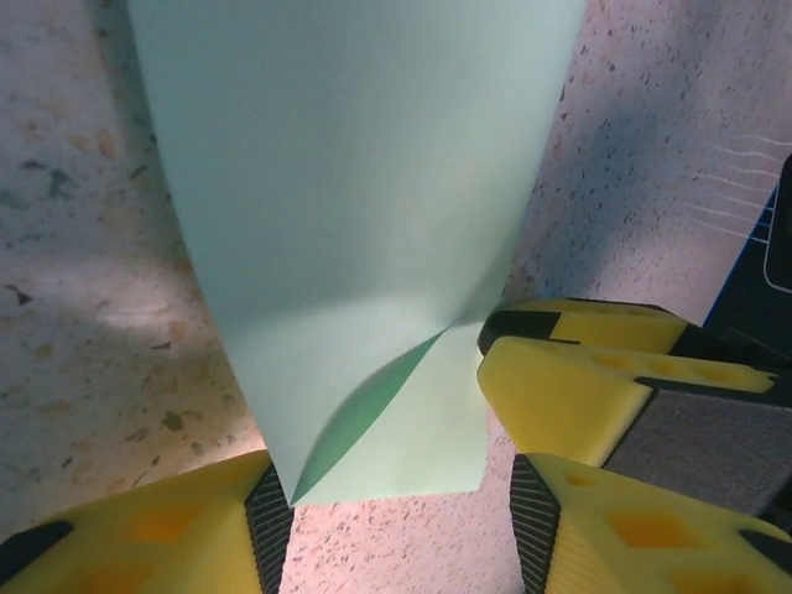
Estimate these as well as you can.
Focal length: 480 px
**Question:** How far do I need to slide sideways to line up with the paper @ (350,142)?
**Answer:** left: 10 millimeters

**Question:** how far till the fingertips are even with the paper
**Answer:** 21 millimeters

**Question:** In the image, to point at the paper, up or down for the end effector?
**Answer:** up

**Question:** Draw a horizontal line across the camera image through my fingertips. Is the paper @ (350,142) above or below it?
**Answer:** above

